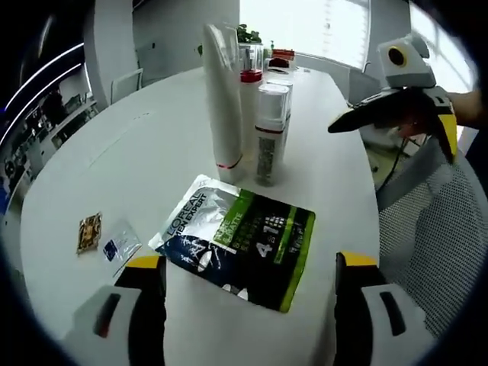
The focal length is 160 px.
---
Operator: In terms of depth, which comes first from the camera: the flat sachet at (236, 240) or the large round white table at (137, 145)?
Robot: The flat sachet.
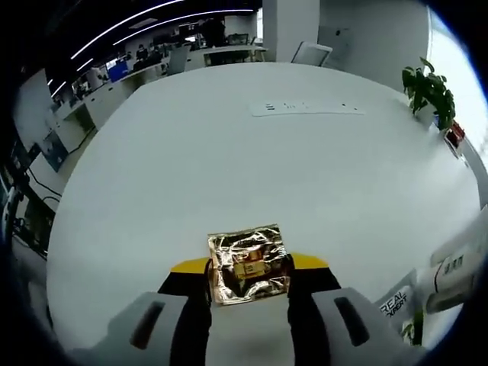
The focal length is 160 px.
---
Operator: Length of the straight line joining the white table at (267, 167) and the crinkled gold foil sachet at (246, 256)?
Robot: 10.5 centimeters.
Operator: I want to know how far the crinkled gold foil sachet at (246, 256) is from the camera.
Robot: 11.4 centimeters.
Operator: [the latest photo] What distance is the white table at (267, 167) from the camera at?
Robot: 18.6 centimeters.
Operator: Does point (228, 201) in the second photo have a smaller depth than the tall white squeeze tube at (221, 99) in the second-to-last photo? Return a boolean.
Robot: False
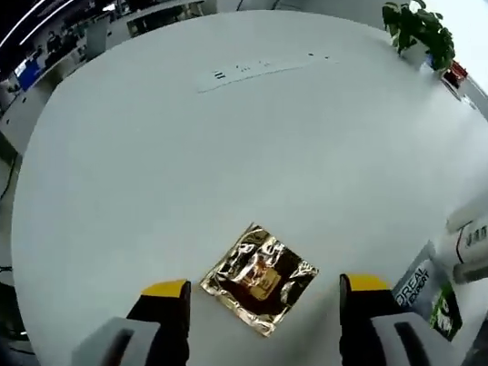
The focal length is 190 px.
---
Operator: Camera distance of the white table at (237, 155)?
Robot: 18.0 centimeters.
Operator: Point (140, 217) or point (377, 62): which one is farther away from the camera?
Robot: Point (377, 62).
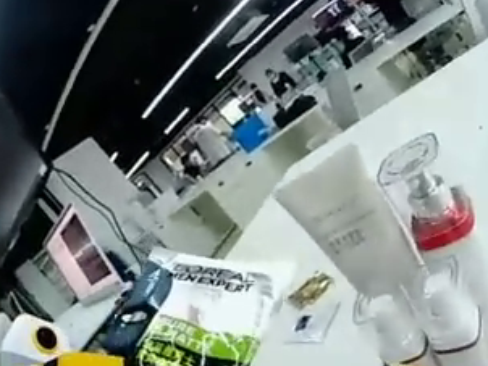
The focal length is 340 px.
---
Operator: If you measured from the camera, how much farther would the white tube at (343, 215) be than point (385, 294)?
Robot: 3.0 centimeters.
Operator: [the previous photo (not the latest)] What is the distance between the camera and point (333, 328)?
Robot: 10.2 centimeters.
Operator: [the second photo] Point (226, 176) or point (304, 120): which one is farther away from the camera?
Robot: Point (304, 120).
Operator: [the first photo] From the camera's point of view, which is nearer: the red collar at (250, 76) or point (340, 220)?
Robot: The red collar at (250, 76).
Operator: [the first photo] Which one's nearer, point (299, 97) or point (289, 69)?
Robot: Point (299, 97).
